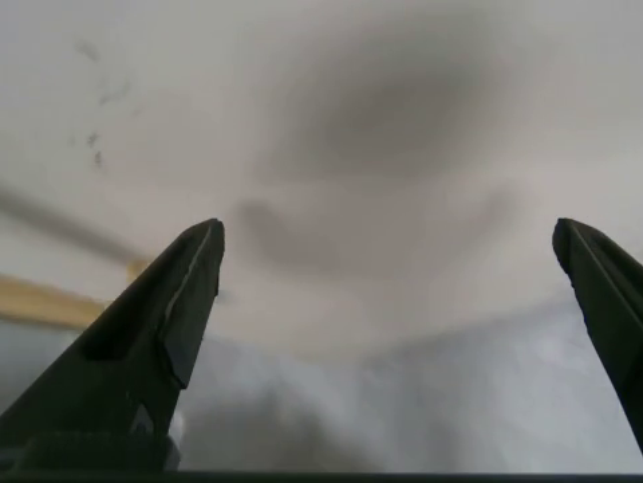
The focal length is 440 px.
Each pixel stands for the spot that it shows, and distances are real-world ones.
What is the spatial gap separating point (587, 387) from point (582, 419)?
46 mm

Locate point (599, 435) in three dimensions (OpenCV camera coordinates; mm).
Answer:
(390, 272, 580)

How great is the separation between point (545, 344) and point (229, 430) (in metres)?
0.523

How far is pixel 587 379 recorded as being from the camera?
60.7 centimetres

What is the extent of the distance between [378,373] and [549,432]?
261mm

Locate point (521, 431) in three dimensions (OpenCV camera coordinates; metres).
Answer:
(0.290, 0.274, 0.609)

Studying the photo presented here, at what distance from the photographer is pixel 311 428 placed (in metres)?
0.698

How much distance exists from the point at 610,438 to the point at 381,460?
12.83 inches

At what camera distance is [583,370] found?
612mm

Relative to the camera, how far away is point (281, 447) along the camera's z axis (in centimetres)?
70.2

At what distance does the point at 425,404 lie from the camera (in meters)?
0.659

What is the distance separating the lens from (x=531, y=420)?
61.0cm

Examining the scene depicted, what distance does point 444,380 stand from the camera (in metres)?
0.663

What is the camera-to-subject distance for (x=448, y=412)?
2.120 feet

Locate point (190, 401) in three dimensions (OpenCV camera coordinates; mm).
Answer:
(-220, 273, 768)

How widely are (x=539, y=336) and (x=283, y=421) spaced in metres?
0.425

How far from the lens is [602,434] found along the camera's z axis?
0.580 meters

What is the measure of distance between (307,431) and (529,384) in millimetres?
350
